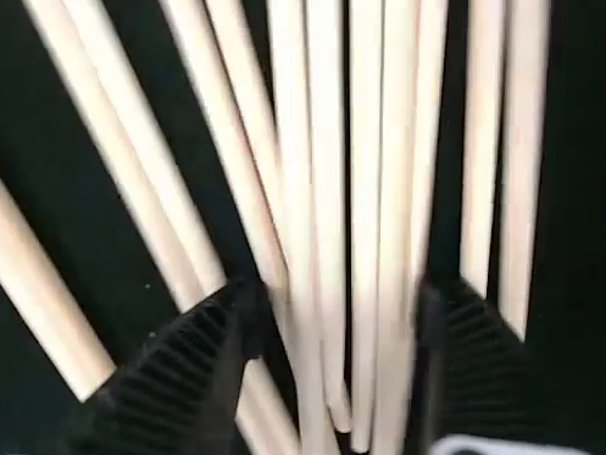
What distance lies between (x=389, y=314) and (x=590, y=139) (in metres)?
0.06

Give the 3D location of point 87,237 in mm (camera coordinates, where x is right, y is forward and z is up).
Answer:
(-45, 118, -2)

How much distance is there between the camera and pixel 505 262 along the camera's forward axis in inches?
4.60

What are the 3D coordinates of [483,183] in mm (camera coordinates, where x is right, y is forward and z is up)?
(36, 109, 9)

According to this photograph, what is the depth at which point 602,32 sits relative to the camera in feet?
0.33

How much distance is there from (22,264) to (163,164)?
0.04m

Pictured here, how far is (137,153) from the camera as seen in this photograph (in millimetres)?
110

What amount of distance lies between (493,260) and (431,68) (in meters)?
0.04

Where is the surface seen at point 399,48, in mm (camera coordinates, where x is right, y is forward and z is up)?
(18, 100, 33)

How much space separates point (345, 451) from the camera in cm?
14.6

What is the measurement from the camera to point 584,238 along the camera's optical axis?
11.7cm

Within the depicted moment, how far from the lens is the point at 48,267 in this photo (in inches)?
4.72

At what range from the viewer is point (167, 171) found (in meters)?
0.11

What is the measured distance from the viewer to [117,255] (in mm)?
120

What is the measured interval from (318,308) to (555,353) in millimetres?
58

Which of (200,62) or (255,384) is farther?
(255,384)

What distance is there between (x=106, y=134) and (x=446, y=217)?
7.1cm

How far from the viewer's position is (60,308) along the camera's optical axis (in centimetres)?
12.2

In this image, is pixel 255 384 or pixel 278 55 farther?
pixel 255 384

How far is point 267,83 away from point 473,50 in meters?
0.04
